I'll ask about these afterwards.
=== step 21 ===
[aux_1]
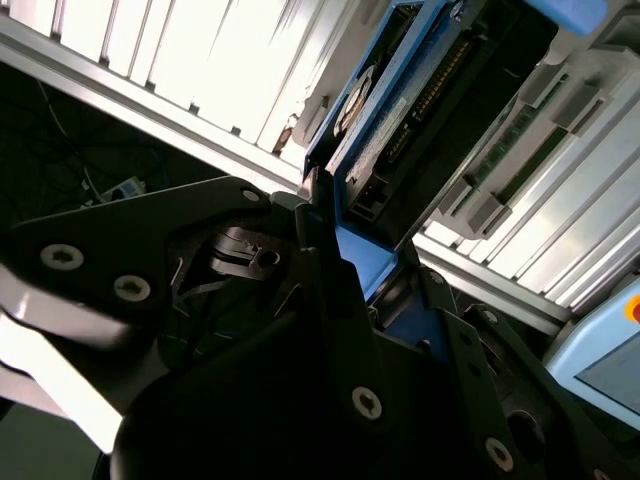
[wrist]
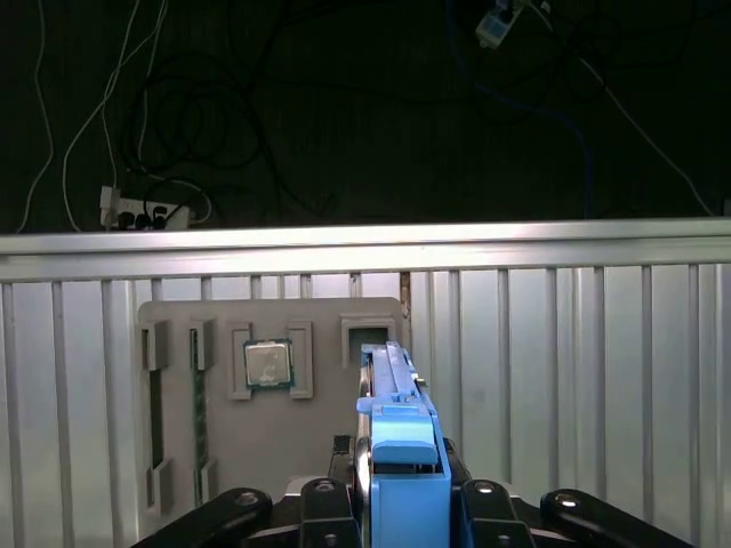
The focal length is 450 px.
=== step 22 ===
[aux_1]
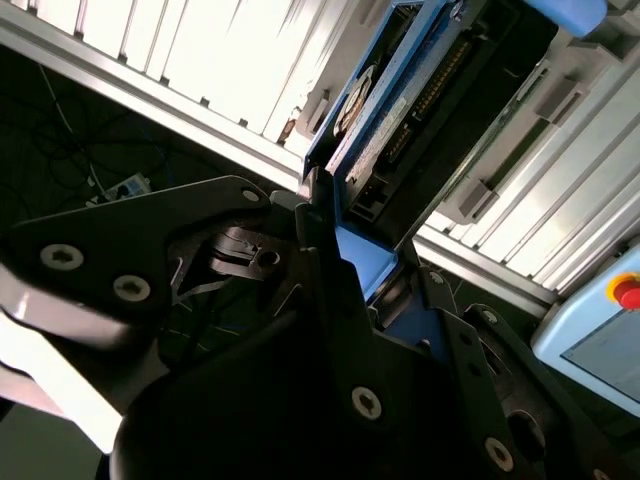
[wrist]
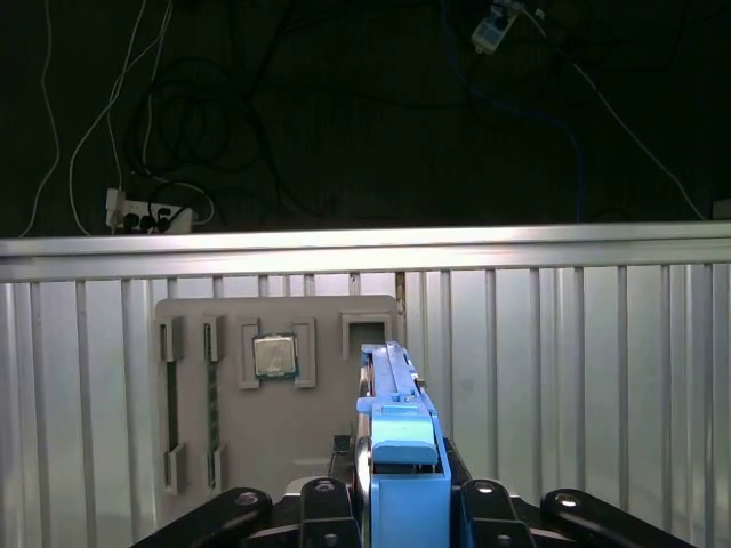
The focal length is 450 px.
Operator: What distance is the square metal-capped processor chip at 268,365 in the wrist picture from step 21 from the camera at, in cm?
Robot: Roughly 34.2 centimeters.
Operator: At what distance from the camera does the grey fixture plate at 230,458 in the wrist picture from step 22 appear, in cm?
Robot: Looks like 38.5 centimeters.
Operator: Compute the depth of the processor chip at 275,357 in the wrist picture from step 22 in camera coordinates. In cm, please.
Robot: Around 37.5 centimeters.
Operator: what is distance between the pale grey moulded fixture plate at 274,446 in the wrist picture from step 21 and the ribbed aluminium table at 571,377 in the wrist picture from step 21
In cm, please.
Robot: Looks like 24.7 centimeters.
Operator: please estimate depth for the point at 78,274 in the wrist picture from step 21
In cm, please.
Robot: The depth is 35.9 centimeters.
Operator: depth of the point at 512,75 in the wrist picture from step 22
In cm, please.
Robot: 122.8 centimeters from the camera.
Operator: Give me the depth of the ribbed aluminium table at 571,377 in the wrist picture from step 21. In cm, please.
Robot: 37.0 centimeters from the camera.
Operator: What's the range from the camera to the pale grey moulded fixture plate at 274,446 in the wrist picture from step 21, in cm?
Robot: Depth: 35.3 centimeters.
